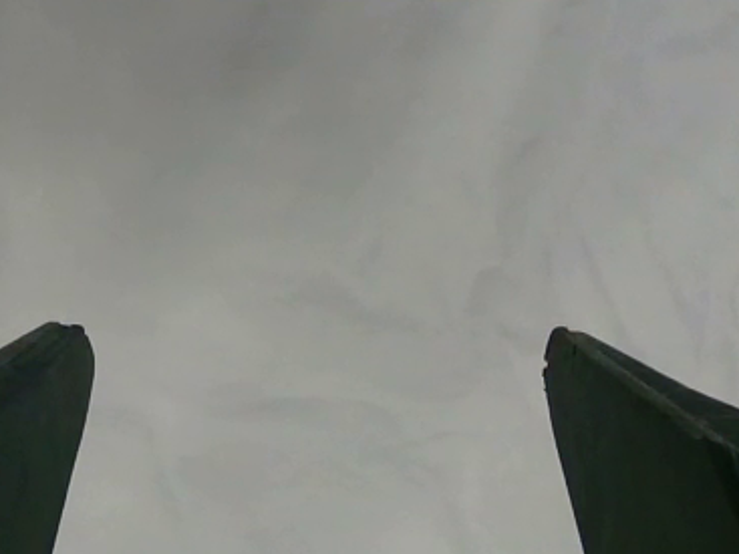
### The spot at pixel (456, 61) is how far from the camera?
22.3 cm.

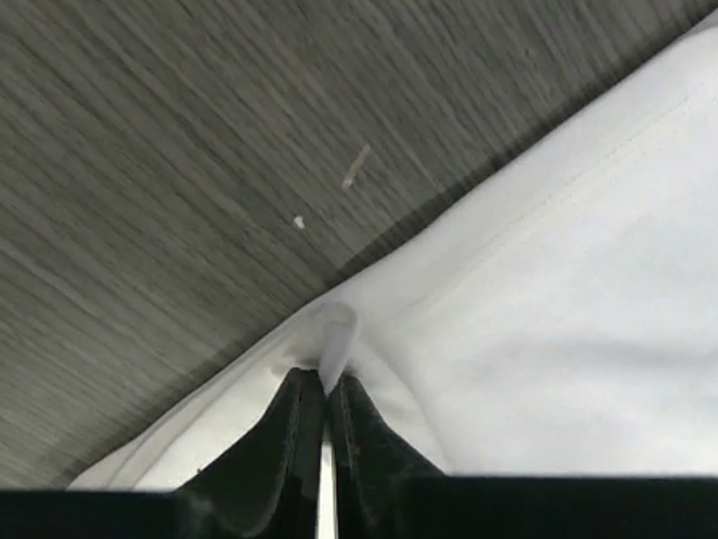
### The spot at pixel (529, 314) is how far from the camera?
17.0 cm.

